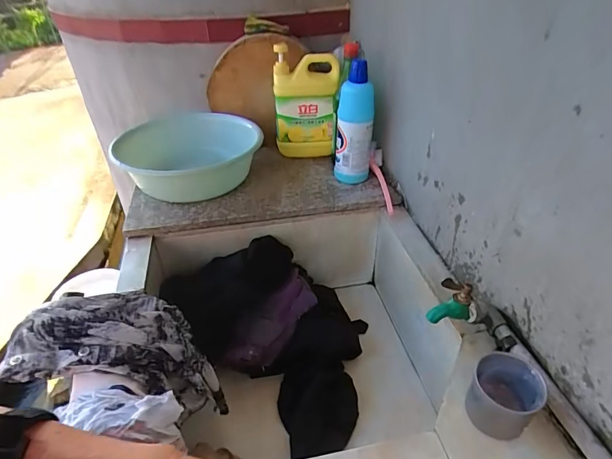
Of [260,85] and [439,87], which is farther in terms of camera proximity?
[260,85]

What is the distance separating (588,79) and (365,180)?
521 millimetres

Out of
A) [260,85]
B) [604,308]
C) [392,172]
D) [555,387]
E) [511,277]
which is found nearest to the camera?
[604,308]

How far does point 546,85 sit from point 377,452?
424 mm

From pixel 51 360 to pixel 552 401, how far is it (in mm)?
568

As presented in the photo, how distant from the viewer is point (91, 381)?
1.579 feet

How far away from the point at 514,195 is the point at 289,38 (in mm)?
656

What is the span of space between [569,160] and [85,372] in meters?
0.578

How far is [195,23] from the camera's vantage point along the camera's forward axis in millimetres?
969

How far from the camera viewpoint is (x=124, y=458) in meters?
0.268

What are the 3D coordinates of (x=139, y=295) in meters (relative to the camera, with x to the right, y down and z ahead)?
(-0.228, 0.090, 0.560)

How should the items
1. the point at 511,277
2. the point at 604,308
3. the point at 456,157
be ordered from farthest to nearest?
the point at 456,157 > the point at 511,277 > the point at 604,308

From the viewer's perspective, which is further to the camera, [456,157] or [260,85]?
[260,85]

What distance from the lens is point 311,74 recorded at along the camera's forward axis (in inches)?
34.90

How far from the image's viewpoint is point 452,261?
655mm

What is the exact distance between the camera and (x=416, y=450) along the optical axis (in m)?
0.438

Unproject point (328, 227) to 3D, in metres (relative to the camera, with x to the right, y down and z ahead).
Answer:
(0.045, -0.003, 0.826)

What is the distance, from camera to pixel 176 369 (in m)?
0.545

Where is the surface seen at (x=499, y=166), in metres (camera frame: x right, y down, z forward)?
(0.243, -0.079, 0.510)

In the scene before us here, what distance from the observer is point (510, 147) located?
0.486m

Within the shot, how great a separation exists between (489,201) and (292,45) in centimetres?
56.9

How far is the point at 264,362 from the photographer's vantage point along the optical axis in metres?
0.689
